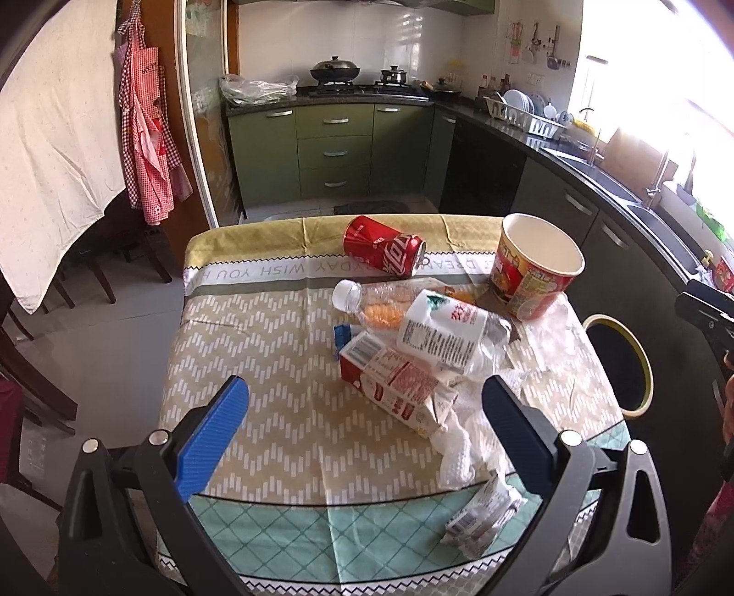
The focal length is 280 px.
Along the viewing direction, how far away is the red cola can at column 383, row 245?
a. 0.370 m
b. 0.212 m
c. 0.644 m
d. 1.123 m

a.

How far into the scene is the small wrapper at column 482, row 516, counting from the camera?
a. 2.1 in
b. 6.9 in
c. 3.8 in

b.

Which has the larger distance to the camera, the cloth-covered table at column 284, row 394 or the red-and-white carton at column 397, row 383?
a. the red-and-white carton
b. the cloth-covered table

b.

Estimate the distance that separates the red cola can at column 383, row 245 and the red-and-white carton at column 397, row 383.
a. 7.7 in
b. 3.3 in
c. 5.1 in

a.

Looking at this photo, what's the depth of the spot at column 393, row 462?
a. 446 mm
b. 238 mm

b.

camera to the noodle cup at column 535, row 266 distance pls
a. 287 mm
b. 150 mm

a.

